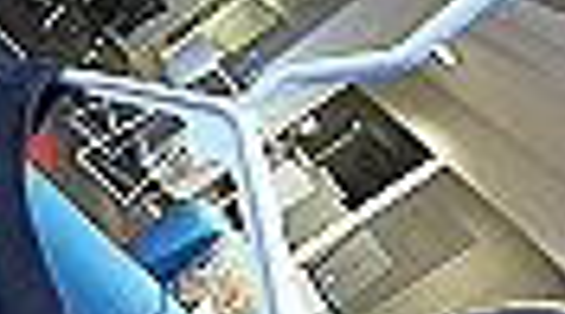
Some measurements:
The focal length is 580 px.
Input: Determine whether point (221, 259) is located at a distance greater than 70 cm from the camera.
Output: yes
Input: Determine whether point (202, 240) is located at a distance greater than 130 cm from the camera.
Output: yes
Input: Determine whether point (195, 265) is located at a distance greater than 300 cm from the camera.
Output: no
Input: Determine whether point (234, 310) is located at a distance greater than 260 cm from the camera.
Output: no
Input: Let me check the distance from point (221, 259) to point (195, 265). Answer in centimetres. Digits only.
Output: 8.1
